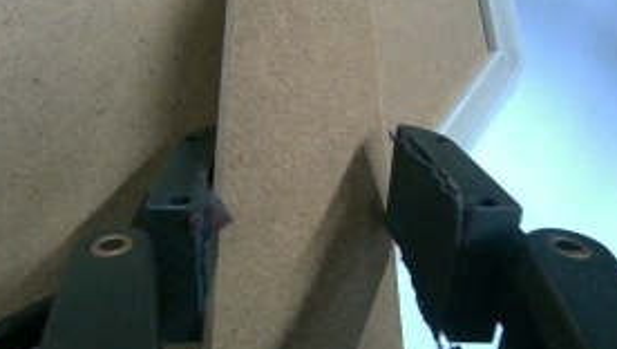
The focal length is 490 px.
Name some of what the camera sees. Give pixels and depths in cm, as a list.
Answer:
- stand (296, 162): 9.0 cm

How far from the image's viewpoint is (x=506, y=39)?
0.839 ft

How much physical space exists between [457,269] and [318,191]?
2.8cm

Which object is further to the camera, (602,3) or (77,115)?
(602,3)

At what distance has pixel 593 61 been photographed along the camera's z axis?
0.912ft

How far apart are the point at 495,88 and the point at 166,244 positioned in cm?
21.0

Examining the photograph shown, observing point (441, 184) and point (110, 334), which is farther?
point (441, 184)

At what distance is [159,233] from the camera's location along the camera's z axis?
7.3 centimetres

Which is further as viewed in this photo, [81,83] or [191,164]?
[81,83]

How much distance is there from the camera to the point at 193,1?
122mm

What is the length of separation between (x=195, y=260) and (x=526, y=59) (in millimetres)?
238

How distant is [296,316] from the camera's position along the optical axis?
0.274 feet

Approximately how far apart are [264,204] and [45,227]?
61mm

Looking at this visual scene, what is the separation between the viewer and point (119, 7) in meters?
0.12

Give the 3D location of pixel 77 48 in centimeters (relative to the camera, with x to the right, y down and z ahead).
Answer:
(-5.6, -3.0, 11.1)

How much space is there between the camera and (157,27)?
0.410 feet

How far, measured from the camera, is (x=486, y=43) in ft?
0.83

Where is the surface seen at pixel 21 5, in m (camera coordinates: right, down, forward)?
(-0.064, -0.038, 0.101)
